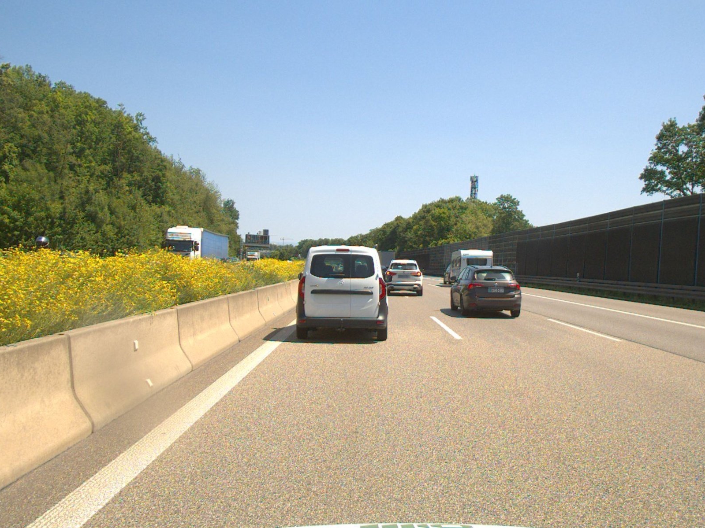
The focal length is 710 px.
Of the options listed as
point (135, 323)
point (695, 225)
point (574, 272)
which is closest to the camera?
point (135, 323)

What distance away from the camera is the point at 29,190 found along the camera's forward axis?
6514cm

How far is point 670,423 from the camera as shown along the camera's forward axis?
6.87 metres

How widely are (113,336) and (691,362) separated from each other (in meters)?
8.90

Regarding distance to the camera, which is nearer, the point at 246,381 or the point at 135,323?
the point at 135,323

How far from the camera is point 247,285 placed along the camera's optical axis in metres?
16.1

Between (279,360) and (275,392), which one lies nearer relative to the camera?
(275,392)

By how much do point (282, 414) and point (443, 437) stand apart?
179 centimetres

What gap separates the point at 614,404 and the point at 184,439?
15.3 feet

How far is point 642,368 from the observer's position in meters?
10.6

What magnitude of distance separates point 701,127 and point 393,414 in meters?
70.2

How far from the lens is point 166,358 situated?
8.86 metres

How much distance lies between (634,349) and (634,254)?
29034 millimetres

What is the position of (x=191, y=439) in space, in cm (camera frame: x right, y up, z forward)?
(-137, -142, 610)

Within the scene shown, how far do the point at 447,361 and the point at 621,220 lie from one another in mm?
34744

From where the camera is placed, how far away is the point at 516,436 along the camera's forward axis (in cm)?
628

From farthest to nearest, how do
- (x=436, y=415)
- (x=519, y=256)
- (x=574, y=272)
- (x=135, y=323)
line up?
(x=519, y=256) > (x=574, y=272) > (x=135, y=323) > (x=436, y=415)

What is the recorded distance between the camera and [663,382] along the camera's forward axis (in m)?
9.26

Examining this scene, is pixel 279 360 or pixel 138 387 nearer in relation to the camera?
pixel 138 387

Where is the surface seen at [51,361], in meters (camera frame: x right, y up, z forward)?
(-2.42, -0.75, 5.82)

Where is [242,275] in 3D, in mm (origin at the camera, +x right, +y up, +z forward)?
(-2449, -245, 15987)

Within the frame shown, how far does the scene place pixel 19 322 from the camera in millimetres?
5498

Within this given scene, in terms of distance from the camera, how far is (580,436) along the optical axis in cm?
638
